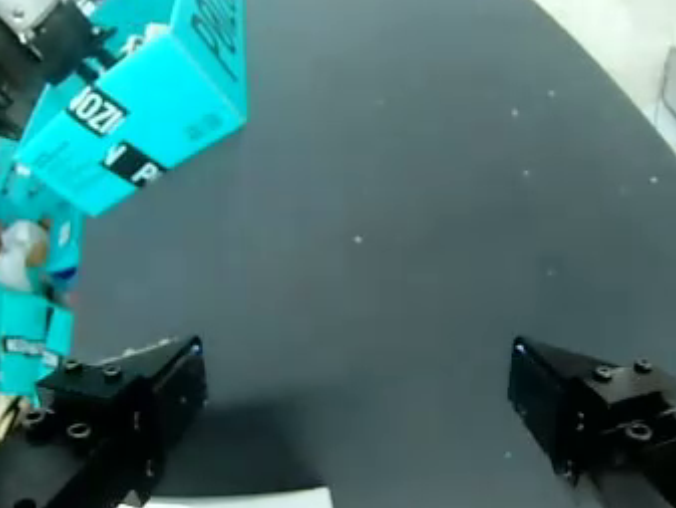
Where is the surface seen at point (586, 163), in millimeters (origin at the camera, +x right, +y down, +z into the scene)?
(198, -67, 291)

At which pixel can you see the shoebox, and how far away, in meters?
(153, 97), 0.414 meters

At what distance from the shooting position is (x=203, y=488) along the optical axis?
1.028 feet

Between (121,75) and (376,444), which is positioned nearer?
(376,444)

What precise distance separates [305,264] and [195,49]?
0.26 m

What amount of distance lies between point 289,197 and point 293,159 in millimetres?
47

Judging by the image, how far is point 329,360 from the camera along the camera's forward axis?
31.9 cm

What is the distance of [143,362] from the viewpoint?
0.09 metres

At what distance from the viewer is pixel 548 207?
11.53 inches

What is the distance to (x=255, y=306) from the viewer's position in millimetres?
369

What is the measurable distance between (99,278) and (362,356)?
1.218 ft

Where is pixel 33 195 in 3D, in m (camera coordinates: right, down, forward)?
(-1.512, -0.232, 1.690)

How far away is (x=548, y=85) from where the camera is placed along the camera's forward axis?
33.4 cm

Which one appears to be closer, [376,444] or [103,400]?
[103,400]

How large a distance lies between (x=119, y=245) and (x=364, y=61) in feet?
1.24

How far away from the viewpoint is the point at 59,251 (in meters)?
1.57

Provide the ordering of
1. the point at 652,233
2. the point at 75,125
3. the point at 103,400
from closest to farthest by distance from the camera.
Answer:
the point at 103,400, the point at 652,233, the point at 75,125

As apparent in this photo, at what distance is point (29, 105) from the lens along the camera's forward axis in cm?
297.8
